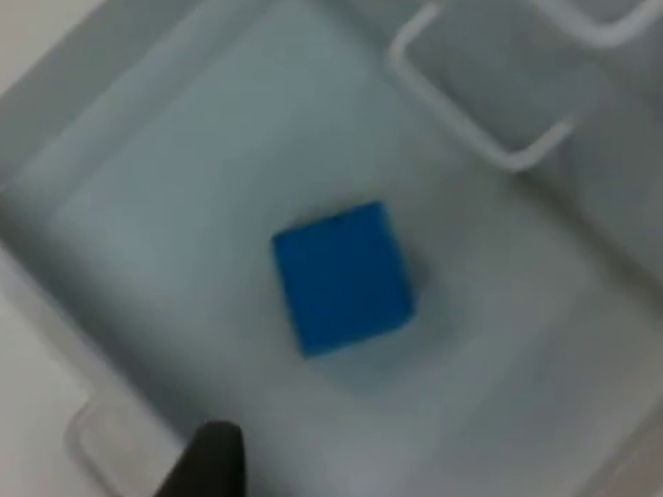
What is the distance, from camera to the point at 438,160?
42.9 cm

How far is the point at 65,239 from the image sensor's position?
0.403m

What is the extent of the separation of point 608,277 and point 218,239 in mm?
183

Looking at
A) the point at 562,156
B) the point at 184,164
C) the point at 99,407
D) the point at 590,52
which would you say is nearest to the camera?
the point at 590,52

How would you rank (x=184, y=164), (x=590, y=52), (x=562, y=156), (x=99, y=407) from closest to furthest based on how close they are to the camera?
1. (x=590, y=52)
2. (x=562, y=156)
3. (x=99, y=407)
4. (x=184, y=164)

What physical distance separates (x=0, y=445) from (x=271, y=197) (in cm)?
17.0

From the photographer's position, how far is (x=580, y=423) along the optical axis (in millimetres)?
408

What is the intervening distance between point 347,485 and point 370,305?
86 mm

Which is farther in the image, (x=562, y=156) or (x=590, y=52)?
(x=562, y=156)

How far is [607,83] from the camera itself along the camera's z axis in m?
0.270

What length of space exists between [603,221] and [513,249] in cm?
9.7

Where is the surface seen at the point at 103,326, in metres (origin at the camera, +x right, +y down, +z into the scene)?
(-0.106, 0.036, 0.393)

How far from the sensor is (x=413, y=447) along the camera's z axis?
1.297ft

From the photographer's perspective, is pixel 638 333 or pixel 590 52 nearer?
pixel 590 52

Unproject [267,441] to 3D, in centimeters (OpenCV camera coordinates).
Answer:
(-2.9, 8.8, 38.8)

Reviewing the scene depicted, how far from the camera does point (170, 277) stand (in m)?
0.405

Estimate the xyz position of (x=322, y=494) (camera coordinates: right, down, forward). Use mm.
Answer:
(-4, 110, 384)

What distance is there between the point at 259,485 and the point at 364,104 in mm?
194

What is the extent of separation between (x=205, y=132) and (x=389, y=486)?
0.632 ft

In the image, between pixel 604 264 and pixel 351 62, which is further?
pixel 351 62

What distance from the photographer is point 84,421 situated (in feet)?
1.246

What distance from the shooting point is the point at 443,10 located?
0.307m

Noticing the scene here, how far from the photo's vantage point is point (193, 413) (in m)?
0.387
